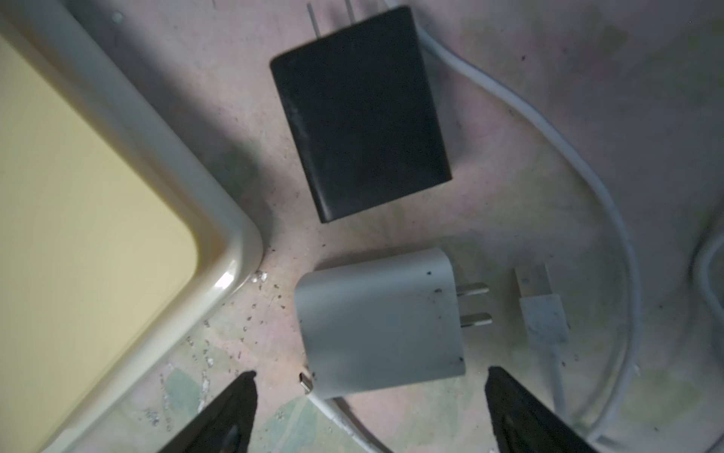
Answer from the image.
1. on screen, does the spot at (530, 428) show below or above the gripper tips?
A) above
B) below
B
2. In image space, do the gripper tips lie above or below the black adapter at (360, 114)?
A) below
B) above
A
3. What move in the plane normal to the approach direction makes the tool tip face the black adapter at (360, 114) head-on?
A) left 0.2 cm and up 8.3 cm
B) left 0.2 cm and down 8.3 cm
A
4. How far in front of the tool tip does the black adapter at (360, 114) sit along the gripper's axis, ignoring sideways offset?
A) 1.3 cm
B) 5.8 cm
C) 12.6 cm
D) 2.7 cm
D
